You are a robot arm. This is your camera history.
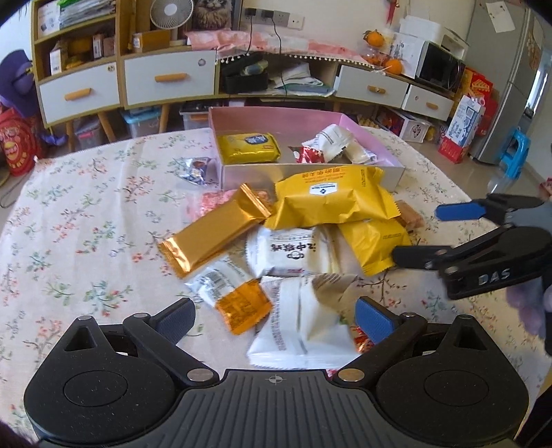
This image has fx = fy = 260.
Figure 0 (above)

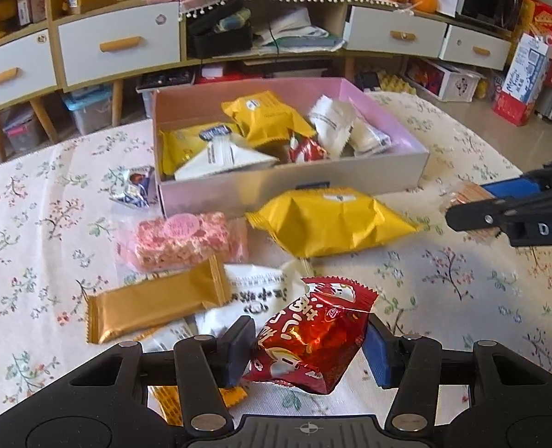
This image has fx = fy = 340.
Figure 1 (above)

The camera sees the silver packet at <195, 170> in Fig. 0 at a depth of 29.5 cm.
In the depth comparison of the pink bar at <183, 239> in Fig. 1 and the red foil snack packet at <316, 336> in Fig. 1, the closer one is the red foil snack packet.
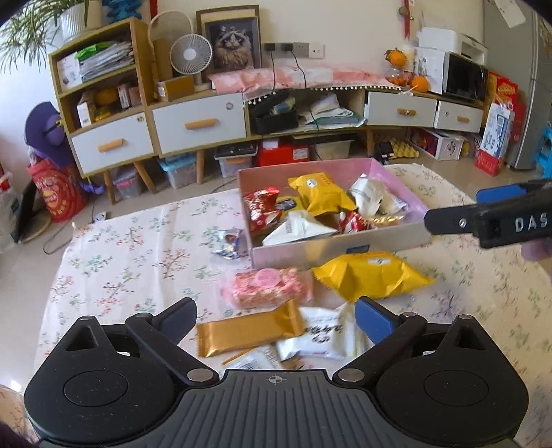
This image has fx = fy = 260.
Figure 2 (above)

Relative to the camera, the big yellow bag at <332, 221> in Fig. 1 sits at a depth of 22.9 cm.
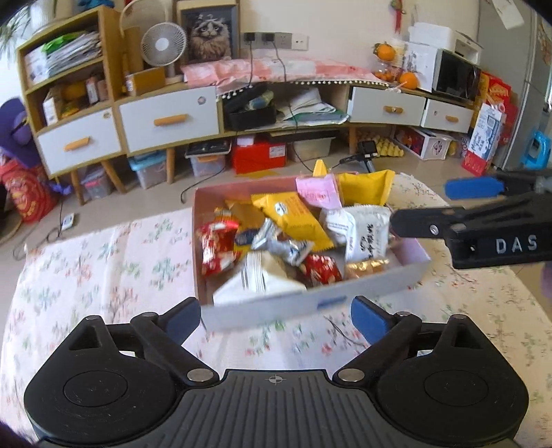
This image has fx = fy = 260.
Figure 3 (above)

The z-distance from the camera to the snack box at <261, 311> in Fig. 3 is 22.5 cm.
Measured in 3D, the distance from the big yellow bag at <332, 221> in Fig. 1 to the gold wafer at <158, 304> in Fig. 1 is 12.8 cm.
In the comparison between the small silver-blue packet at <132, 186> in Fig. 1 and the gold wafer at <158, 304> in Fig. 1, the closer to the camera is the gold wafer.
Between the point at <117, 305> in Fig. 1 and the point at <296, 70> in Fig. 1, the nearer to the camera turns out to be the point at <117, 305> in Fig. 1.
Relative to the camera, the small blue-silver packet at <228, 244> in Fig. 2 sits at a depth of 32.3 cm.
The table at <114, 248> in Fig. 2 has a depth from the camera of 35.1 cm.
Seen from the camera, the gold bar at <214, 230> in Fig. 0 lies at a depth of 22.8 cm.
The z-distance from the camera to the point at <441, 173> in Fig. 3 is 119.9 cm.
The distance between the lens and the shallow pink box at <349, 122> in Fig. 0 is 42.9 cm.
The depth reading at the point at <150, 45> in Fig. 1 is 86.5 cm.
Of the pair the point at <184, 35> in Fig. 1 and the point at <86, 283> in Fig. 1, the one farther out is the point at <184, 35> in Fig. 1.
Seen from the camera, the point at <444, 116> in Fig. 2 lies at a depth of 109.6 cm.
